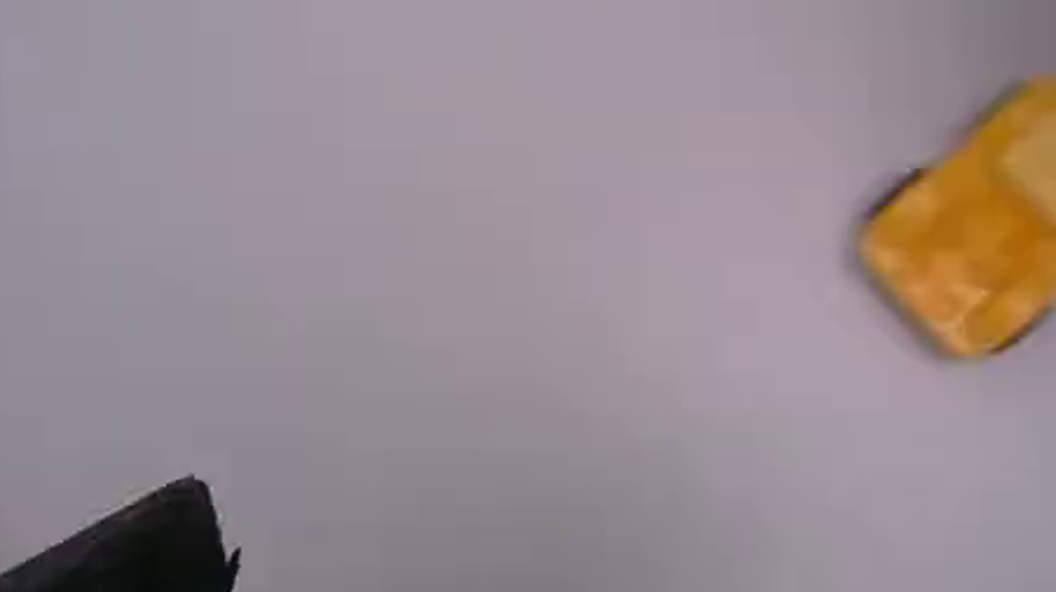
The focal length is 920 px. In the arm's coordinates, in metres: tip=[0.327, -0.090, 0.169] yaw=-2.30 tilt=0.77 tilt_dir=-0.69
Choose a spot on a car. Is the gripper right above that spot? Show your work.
Car: pixel (996, 223)
Spot straight below the gripper: (688, 502)
Error right in the picture ≈ 0.098 m
Error up in the picture ≈ 0.084 m
Picture right, in the arm's axes = (cos(yaw), sin(yaw)) = (cos(-2.30), sin(-2.30)) = (-0.666, -0.746)
Picture up, in the arm's axes = (-sin(yaw), cos(yaw)) = (0.746, -0.666)
Move = error right · picture right + error up · picture up = 0.098 · (-0.666, -0.746) + 0.084 · (0.746, -0.666) = (-0.003, -0.129) m
Target = tip + move = (0.327, -0.090) + (-0.003, -0.129) = (0.324, -0.219) m
Distance to move = √((-0.003)² + (-0.129)²) = 0.129 m
Lined up (within 0.02 m)? 0.129 ≥ 0.02, so no
